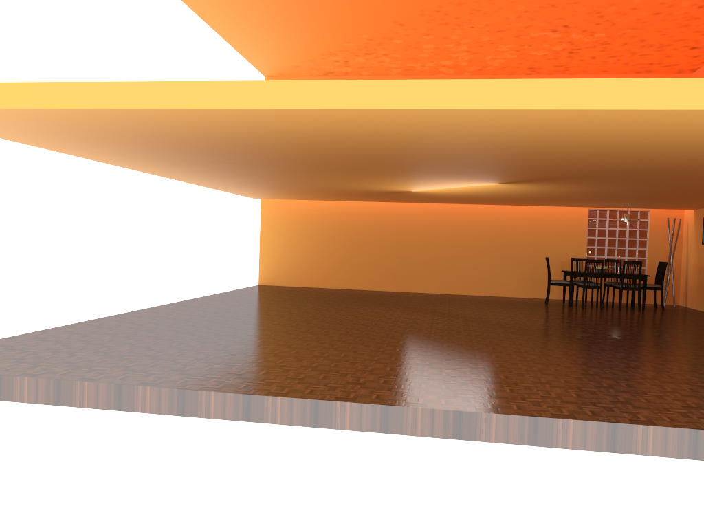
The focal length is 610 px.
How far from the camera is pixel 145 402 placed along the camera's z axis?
150 inches

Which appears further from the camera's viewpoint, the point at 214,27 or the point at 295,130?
the point at 214,27

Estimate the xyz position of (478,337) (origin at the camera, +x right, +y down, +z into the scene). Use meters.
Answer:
(1.31, 0.76, 6.30)

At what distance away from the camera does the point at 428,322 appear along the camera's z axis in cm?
744

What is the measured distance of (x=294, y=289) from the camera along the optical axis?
1169cm

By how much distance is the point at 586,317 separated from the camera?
8.51 metres

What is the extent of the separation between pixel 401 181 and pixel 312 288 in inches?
191

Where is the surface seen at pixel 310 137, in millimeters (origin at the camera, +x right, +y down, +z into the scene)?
(-312, -947, 4577)

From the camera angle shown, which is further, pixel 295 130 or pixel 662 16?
pixel 662 16

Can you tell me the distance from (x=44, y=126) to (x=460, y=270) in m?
8.52

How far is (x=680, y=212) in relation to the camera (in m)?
11.1

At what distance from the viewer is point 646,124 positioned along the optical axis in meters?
3.66

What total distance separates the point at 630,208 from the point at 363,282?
4.98 meters

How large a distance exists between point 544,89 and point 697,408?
2.16 metres

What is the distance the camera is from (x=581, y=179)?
21.7 feet

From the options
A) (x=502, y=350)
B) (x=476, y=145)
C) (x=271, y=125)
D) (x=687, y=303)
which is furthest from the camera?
(x=687, y=303)

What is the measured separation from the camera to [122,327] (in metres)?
6.14

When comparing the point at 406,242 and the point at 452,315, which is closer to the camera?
the point at 452,315

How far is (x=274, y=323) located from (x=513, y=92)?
165 inches

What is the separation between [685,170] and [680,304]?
20.9ft

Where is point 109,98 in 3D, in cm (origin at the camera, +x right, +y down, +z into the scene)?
(-150, -102, 377)

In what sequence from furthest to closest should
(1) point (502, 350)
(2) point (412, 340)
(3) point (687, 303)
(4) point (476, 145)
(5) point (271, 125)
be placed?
1. (3) point (687, 303)
2. (2) point (412, 340)
3. (1) point (502, 350)
4. (4) point (476, 145)
5. (5) point (271, 125)

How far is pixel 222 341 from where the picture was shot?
218 inches
